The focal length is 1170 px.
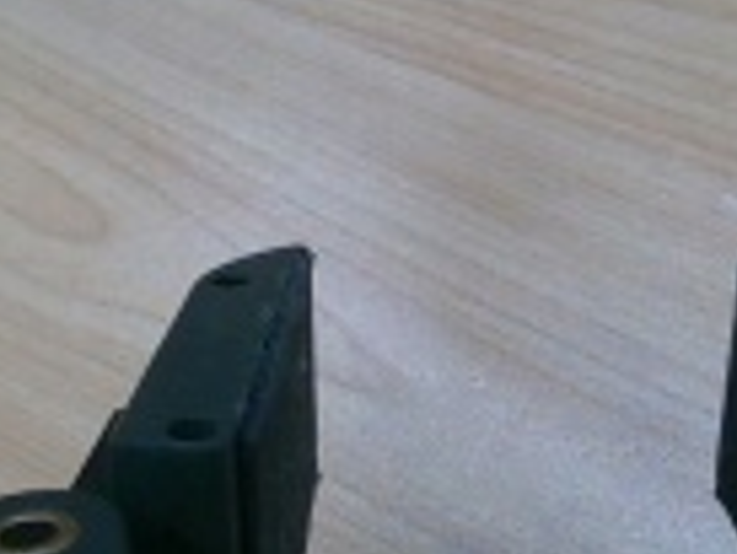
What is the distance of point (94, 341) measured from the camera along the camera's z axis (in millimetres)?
155

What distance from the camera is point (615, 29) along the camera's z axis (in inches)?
6.98

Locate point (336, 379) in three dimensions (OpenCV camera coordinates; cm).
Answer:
(-0.4, 1.3, 14.8)

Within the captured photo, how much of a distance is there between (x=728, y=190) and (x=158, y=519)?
0.351 ft

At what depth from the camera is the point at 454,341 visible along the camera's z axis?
0.149 meters

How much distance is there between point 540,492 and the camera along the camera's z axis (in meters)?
0.135

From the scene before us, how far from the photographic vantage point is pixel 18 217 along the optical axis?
0.169m

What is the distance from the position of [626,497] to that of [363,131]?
0.220ft

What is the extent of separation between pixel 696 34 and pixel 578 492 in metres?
0.078

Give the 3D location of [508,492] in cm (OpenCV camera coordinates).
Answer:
(1.7, 2.5, 13.6)

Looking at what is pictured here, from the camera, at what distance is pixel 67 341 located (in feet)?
0.511

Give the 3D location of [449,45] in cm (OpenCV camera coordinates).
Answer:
(1.3, -3.5, 17.9)

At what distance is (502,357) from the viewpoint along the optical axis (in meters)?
0.147

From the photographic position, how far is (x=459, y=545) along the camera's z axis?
13.3cm

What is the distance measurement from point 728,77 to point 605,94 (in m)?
0.018

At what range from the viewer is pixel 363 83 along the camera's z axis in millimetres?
177

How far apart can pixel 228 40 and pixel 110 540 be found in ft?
0.416
